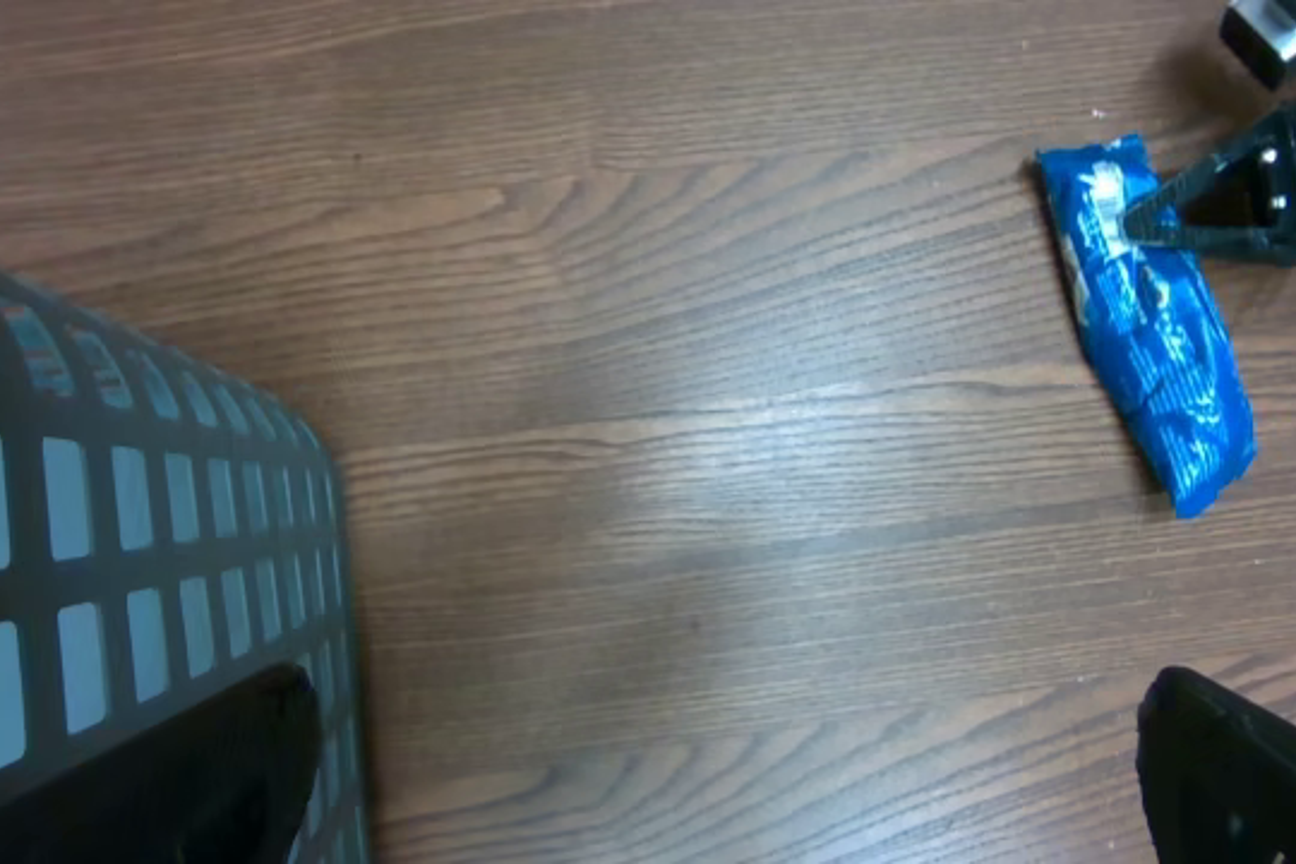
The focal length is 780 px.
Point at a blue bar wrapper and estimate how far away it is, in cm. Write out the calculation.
Position in the image: (1150, 320)
Edge pixels: (1075, 149), (1218, 492)
Size in the image = √((1218 − 1075)² + (492 − 149)²) = 372 px
Actual size ≈ 18.5 cm
Depth = focal length × actual size / size in the image = 780 × 18.5 / 372 = 38.8 cm
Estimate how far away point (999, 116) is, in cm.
40.9
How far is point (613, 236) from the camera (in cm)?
39.4
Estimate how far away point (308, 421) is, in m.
0.379
